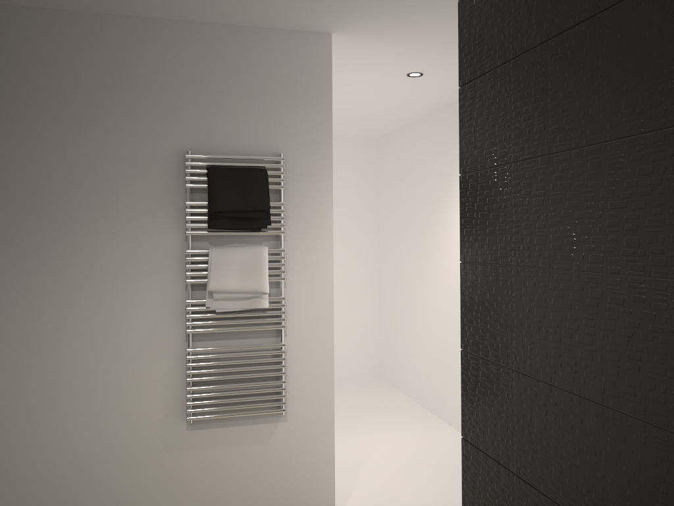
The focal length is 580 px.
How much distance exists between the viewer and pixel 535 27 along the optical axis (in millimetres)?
1475

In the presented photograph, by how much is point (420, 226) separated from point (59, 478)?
3412 millimetres

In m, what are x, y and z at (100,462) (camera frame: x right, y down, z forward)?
(-1.08, 1.05, 2.67)

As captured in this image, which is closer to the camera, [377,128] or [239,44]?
[239,44]

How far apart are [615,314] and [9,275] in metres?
2.45

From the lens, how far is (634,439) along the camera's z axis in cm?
116

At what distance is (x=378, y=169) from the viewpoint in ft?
20.4

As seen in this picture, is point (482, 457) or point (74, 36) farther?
point (74, 36)

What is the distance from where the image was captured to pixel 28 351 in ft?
8.53

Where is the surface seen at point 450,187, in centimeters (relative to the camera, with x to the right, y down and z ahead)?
(89, -36, 457)

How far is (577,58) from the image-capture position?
4.33ft

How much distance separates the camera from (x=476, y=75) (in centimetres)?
177

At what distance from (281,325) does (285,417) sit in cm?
47

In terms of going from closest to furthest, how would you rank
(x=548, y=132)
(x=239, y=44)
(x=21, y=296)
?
(x=548, y=132)
(x=21, y=296)
(x=239, y=44)

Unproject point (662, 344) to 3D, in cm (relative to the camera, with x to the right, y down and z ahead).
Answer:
(61, 21, 109)

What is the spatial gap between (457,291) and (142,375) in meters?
2.54

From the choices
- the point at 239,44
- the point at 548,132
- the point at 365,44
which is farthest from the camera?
the point at 365,44

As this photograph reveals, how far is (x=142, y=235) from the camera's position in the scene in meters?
2.73

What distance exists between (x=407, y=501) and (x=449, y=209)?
2201mm

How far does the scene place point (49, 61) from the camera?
2630 millimetres

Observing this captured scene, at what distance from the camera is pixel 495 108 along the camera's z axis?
1.66 meters

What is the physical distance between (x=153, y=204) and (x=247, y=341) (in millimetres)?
796

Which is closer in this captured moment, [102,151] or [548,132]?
[548,132]
